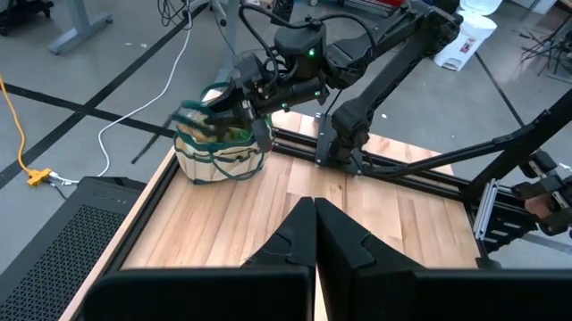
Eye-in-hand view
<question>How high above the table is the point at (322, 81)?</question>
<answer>11.0 inches</answer>
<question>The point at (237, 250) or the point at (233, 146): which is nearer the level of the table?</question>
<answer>The point at (237, 250)</answer>
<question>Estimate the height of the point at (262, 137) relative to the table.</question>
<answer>8.5 inches</answer>
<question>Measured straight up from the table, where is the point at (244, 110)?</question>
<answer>9.0 inches</answer>
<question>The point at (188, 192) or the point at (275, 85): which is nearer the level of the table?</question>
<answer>The point at (188, 192)</answer>
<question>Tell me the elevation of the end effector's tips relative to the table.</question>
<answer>17.2 inches</answer>
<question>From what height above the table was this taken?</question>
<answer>20.8 inches</answer>
